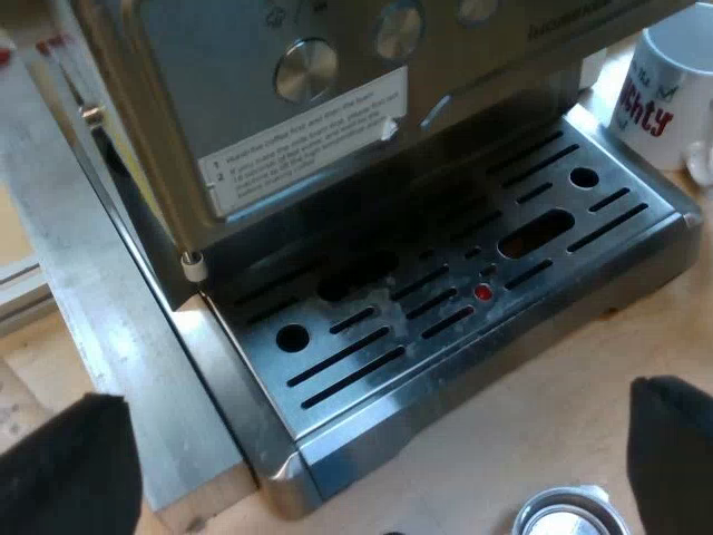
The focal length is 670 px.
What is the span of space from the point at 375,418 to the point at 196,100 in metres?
0.23

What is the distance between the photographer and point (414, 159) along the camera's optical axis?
433mm

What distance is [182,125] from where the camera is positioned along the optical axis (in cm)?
17.2

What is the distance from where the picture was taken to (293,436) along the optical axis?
1.159ft

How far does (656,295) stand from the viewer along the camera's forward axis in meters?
0.46

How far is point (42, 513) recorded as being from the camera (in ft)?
0.29

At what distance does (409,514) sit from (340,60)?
0.28 m

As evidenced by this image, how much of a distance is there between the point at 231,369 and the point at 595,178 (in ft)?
0.87

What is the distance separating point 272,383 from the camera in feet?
1.21

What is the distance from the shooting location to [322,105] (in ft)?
0.64

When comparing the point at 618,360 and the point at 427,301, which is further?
the point at 618,360

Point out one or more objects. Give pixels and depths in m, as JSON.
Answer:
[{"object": "mug", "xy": [668, 99], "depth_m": 0.476}]

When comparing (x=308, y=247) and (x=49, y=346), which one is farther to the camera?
(x=49, y=346)

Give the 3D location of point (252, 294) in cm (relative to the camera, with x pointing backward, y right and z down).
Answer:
(-40.2, -6.7, 0.6)

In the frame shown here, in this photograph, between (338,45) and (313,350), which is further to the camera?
(313,350)

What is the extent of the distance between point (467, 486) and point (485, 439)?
31mm

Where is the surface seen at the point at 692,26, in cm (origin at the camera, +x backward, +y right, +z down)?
(-49.9, 23.9, -18.9)

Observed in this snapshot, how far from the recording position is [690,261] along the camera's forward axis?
0.46m
